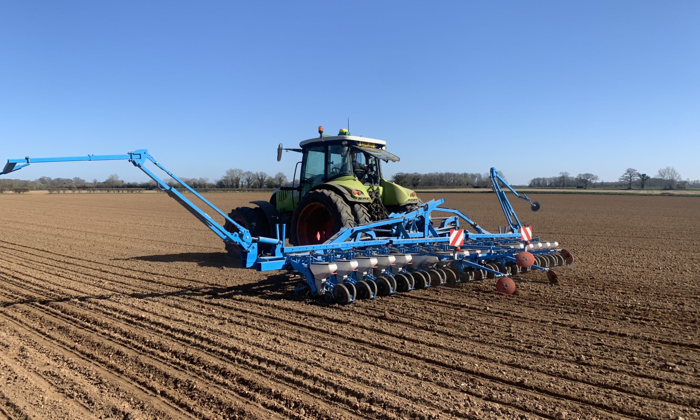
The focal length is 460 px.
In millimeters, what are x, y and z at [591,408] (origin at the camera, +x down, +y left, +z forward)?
(1280, -1558, 2971)

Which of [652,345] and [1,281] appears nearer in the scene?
[652,345]

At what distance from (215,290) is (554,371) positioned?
4.47m

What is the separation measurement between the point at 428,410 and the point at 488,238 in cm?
541

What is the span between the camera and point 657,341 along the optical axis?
4242 millimetres

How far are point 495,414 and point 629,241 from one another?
11574 millimetres

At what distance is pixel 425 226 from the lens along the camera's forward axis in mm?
7492

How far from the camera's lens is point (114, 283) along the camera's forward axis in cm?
682

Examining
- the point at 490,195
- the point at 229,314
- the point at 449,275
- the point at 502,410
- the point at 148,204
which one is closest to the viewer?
the point at 502,410

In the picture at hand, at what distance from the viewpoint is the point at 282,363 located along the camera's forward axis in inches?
147

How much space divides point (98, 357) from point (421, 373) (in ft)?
8.95

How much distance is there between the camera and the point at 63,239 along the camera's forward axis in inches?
475

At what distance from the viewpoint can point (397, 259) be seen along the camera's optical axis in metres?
6.10

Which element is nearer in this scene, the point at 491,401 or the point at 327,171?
the point at 491,401

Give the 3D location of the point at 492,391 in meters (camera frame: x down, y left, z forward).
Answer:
(1.26, -0.99, 3.19)

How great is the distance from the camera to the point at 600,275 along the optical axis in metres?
7.40

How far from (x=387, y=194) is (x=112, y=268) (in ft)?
16.2

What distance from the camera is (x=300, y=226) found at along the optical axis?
7262 millimetres

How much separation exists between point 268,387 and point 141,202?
118 ft

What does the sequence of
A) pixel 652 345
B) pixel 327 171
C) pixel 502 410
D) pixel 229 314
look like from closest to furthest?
pixel 502 410 < pixel 652 345 < pixel 229 314 < pixel 327 171

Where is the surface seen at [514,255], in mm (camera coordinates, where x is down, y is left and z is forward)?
(697, -2508, 7023)

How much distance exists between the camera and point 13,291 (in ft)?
20.9

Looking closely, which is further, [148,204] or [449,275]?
[148,204]
